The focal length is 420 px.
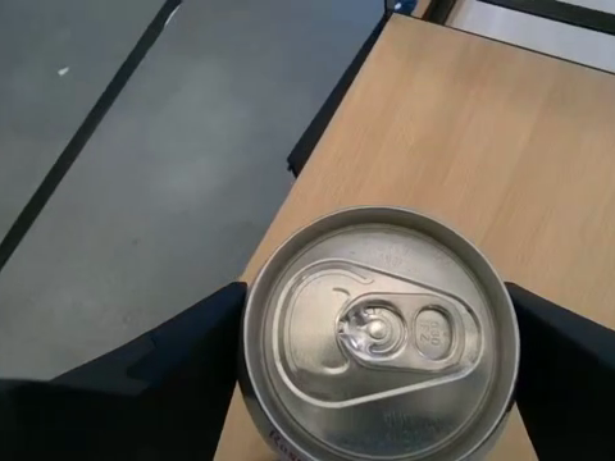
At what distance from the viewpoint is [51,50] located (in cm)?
160.3

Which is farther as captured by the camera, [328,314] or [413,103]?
[413,103]

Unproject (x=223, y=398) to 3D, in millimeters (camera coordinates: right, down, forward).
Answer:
(-18, 37, 90)

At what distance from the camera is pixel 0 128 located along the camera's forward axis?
1523mm

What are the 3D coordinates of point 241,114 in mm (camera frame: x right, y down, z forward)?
(-205, -362, 1302)

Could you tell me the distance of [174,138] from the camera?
1.322 meters

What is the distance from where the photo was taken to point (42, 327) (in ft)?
3.891

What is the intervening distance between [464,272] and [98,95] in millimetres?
1657

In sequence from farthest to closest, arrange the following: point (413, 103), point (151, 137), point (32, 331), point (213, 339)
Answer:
point (151, 137)
point (32, 331)
point (413, 103)
point (213, 339)

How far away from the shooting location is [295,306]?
89mm

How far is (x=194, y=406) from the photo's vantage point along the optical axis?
0.077 metres

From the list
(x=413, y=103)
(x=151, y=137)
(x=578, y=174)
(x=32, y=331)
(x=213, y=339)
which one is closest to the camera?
(x=213, y=339)

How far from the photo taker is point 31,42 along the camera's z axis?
5.391ft

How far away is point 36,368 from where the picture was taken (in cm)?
114.2

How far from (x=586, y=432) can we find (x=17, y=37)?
2.164 m

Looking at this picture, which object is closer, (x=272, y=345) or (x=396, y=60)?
(x=272, y=345)

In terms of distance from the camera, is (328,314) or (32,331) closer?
(328,314)

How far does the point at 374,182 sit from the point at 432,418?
17.3 centimetres

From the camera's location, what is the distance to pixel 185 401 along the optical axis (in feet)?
0.242

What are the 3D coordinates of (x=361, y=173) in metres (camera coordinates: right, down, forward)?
(0.032, -0.033, 0.244)

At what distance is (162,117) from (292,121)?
0.447 m

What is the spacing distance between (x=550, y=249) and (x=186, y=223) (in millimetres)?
1104

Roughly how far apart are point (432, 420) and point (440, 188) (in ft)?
0.556
